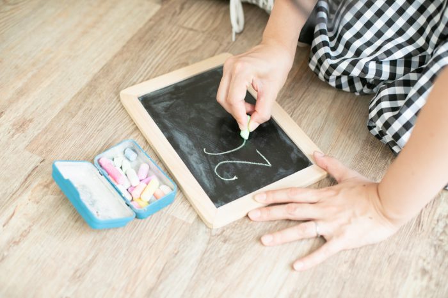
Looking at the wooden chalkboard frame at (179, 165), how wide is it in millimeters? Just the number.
159

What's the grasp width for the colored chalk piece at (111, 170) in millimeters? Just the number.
11

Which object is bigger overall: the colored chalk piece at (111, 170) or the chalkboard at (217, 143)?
chalkboard

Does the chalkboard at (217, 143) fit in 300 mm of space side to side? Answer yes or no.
Yes.

